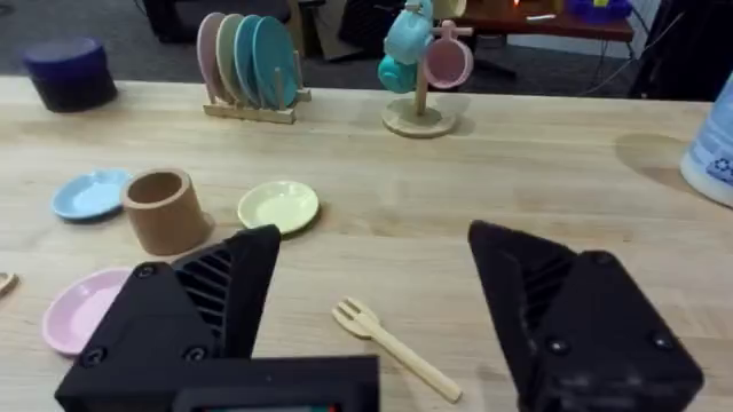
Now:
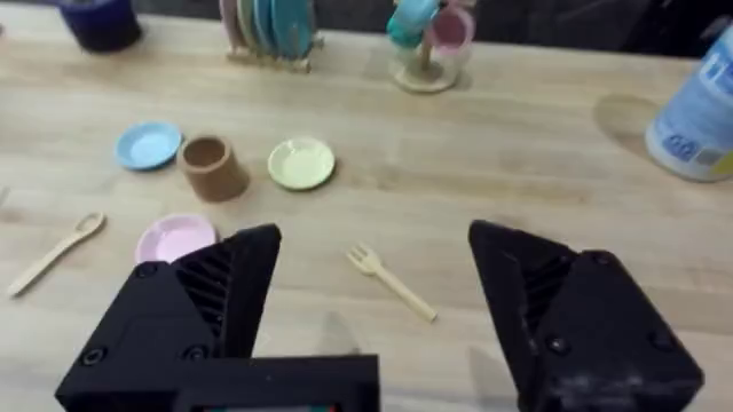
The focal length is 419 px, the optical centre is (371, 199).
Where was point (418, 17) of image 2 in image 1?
[410, 46]
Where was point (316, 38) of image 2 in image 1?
[302, 91]
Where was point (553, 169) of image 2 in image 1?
[583, 207]
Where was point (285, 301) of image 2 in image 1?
hidden
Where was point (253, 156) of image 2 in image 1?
[222, 204]
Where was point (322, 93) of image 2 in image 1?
[307, 140]
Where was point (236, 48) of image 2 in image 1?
[215, 99]
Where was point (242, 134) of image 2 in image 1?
[212, 182]
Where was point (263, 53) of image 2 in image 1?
[244, 102]
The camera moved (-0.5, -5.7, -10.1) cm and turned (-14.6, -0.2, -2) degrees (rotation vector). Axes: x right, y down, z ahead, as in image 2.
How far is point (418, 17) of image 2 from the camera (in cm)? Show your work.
In image 1: (410, 46)
Lens distortion: small
With the camera's turn undone = (410, 46) rotated by (14.6, 0.2, 2) degrees = (425, -89)
Disparity in y = -89 - 17 = -106 px
Pixels from centre = -89 - 199 = -288 px
Depth = (focal length * move down - pixels from centre * move ahead) / disparity = (419 * (-5.7) - (-288) * (-10.1)) / (-106) = (-2388.3 - 2908.8) / (-106) = -5297.1 / (-106) = 50.0 cm
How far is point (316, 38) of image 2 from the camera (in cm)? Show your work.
In image 1: (302, 91)
Lens distortion: small
With the camera's turn undone = (302, 91) rotated by (14.6, 0.2, 2) degrees = (302, -36)
Disparity in y = -36 - 38 = -74 px
Pixels from centre = -36 - 199 = -235 px
Depth = (focal length * move down - pixels from centre * move ahead) / disparity = (419 * (-5.7) - (-235) * (-10.1)) / (-74) = (-2388.3 - 2373.5) / (-74) = -4761.8 / (-74) = 64.3 cm
